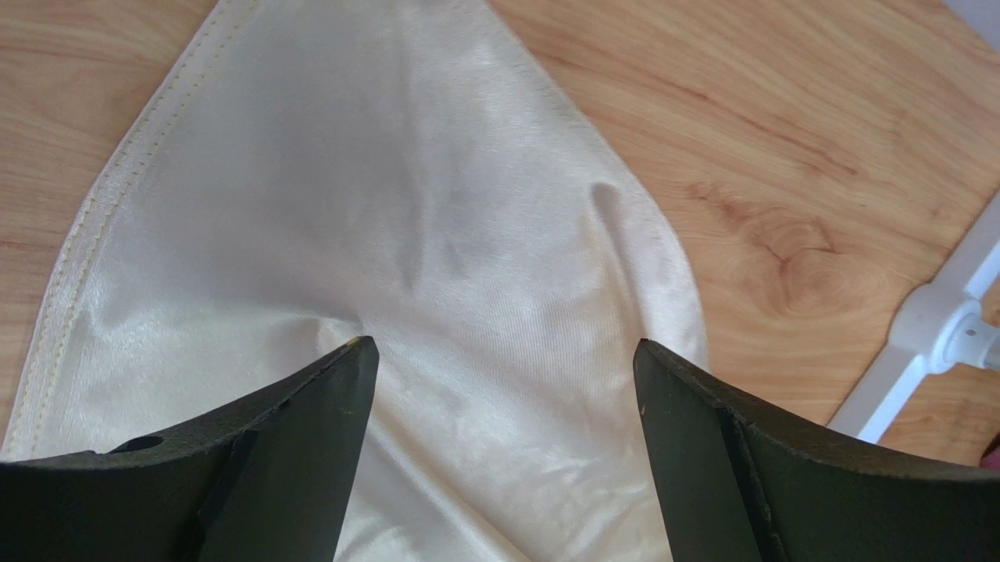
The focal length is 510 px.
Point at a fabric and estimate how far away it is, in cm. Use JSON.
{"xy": [387, 234], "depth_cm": 17.0}
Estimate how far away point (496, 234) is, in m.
0.189
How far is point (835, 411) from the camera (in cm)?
34.7
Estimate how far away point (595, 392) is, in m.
0.237
